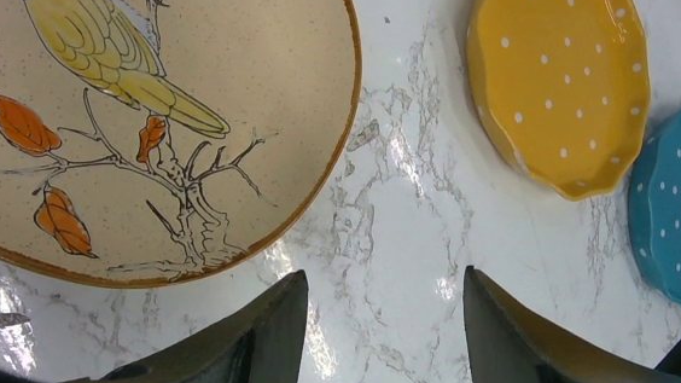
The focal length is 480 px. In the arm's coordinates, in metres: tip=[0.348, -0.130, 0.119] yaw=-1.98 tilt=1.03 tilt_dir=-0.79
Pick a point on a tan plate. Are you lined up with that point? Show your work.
Tan plate: pixel (173, 121)
Where the gripper would land if lowered vertically: (274, 267)
Error right in the picture ≈ -0.051 m
Error up in the picture ≈ 0.066 m
Picture right, in the arm's axes = (cos(yaw), sin(yaw)) = (cos(-1.98), sin(-1.98)) = (-0.398, -0.917)
Picture up, in the arm's axes = (-sin(yaw), cos(yaw)) = (0.917, -0.398)
Move = error right * picture right + error up * picture up = -0.051 * (-0.398, -0.917) + 0.066 * (0.917, -0.398) = (0.081, 0.020) m
Goal = tip + move = (0.348, -0.130) + (0.081, 0.020) = (0.429, -0.110) m
Length of the move = sqrt(0.081^2 + 0.020^2) = 0.083 m
Lined up (within 0.02 m)? 0.083 >= 0.02, so no
